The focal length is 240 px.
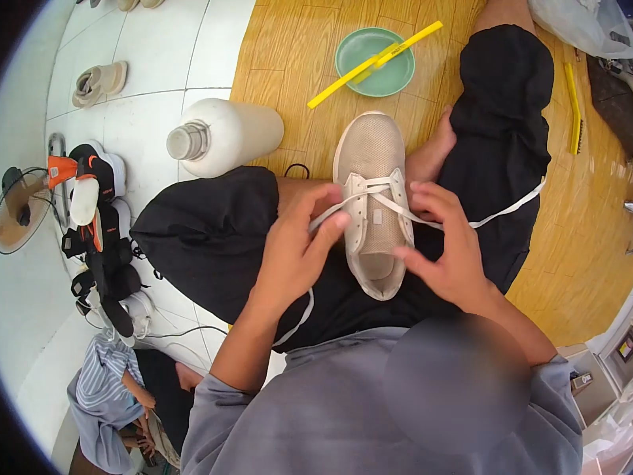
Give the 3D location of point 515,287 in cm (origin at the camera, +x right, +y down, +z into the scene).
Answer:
(49.4, 13.3, 45.2)

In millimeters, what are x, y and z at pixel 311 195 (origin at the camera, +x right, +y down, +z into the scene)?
(-6, -46, 265)

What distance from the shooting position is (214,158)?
20.9 centimetres

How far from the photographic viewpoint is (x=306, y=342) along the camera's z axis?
1.215 feet

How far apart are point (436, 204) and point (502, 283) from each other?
0.182 metres

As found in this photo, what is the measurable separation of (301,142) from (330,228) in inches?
8.13

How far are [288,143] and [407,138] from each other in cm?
19.9

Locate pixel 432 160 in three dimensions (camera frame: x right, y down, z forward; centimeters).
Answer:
(16.2, -10.9, 30.3)

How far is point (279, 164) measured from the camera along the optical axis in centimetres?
40.3

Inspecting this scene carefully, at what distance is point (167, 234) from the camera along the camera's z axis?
0.275 metres

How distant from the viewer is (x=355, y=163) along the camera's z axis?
0.958 feet

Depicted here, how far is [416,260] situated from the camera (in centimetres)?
24.0

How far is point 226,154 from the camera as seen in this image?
21.4 centimetres

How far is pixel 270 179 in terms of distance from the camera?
1.139ft

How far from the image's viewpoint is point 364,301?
0.348 meters
